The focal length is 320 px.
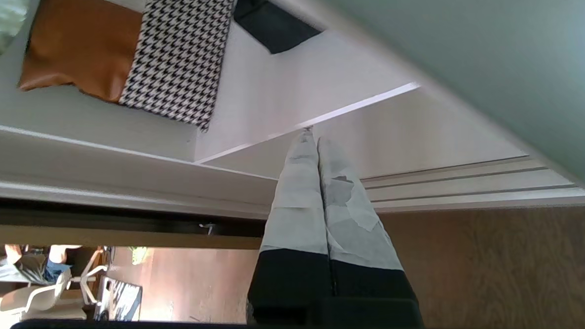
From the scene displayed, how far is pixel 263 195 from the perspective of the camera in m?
1.025

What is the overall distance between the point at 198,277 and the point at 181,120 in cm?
130.9

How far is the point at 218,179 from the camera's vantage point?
923 mm

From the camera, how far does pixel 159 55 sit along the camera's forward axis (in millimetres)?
689

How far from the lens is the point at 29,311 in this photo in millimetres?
2713

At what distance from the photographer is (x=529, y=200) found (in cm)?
67.7

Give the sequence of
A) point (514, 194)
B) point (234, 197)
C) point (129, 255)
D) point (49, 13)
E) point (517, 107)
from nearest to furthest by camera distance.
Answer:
point (517, 107) < point (49, 13) < point (514, 194) < point (234, 197) < point (129, 255)

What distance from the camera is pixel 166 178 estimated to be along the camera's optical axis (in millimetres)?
820

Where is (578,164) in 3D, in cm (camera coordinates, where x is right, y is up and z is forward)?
(33.4, 0.0, 37.7)

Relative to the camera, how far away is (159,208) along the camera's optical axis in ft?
2.651

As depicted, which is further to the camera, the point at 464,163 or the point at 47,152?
the point at 464,163

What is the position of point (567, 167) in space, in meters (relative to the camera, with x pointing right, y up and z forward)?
(0.327, -0.003, 0.383)

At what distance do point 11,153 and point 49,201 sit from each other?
0.666 ft

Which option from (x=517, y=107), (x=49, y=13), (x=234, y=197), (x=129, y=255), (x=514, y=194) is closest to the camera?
(x=517, y=107)

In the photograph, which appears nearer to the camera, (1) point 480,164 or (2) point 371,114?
(1) point 480,164

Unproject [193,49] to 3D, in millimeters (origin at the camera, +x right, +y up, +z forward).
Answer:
(-235, 270, 741)

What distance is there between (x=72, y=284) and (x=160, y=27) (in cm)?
329.0

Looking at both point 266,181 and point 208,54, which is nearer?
point 208,54

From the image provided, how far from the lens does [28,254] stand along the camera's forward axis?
260.9 centimetres

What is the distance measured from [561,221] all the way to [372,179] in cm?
44.2

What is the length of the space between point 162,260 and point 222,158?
1.657m

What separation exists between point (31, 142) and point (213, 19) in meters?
0.479

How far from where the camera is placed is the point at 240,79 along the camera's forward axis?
72.8 cm
